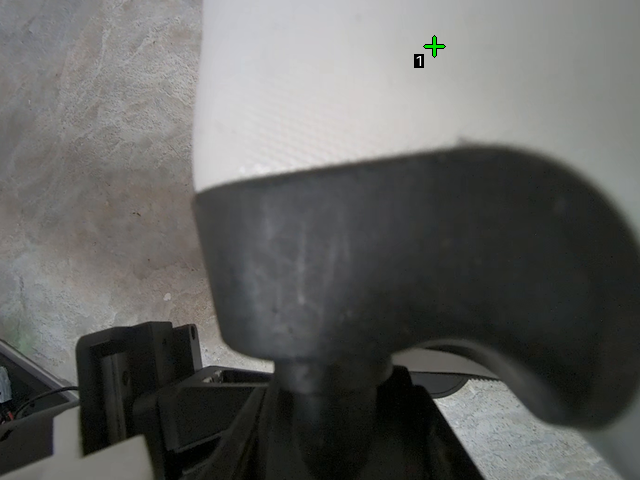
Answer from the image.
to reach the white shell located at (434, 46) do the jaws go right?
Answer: Yep.
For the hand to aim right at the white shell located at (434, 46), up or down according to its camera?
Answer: Up.
